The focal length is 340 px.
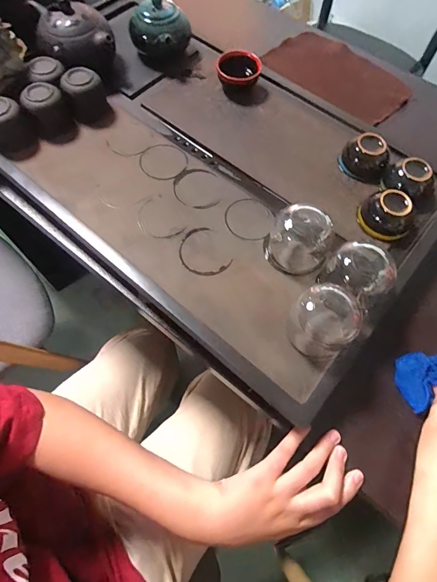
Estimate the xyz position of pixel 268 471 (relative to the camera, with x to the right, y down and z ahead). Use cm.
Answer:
(4.6, 16.4, 31.4)

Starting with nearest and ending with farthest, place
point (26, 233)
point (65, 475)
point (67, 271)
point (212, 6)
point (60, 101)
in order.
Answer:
point (65, 475) → point (60, 101) → point (212, 6) → point (26, 233) → point (67, 271)

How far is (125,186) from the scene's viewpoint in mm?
403

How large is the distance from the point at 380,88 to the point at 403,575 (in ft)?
2.205

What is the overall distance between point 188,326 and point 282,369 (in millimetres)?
99

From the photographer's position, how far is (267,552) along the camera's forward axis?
2.803 feet

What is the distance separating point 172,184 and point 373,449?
1.161 feet

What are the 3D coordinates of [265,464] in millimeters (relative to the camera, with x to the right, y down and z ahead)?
(43, 161, 319)

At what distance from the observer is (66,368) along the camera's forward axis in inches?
28.36

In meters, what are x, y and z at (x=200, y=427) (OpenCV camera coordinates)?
(-0.028, 0.206, 0.518)

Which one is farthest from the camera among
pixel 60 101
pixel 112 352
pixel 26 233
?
pixel 26 233

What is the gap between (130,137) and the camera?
430mm

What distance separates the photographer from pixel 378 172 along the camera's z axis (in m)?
0.415

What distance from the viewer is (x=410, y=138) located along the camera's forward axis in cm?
61.0

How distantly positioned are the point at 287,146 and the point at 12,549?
530 mm

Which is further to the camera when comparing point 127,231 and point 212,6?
point 212,6

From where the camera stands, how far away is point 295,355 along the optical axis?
1.086 feet

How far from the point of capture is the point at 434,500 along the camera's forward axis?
0.272 m

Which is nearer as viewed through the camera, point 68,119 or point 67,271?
point 68,119

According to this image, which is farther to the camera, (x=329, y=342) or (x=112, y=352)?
(x=112, y=352)

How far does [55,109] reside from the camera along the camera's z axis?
0.408 meters

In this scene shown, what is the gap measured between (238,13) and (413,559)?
1021mm

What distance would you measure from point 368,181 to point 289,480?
349 mm
